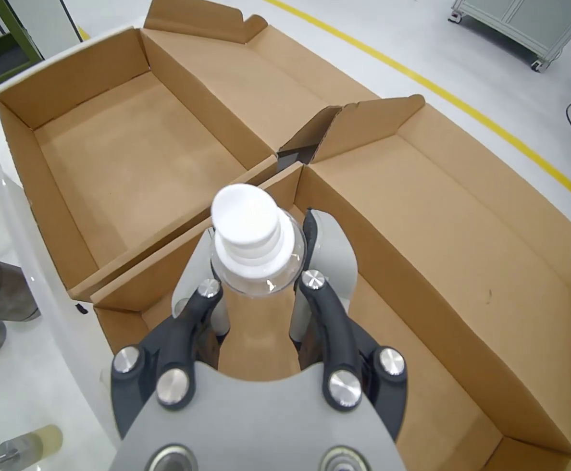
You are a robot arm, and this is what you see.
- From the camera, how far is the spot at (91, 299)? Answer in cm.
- 15.7 cm
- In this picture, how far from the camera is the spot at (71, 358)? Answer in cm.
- 11.8 cm
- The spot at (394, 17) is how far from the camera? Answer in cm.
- 190.5 cm
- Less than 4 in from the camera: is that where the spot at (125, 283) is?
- no
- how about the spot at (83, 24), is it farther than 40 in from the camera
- yes
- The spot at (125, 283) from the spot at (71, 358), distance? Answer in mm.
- 60 mm
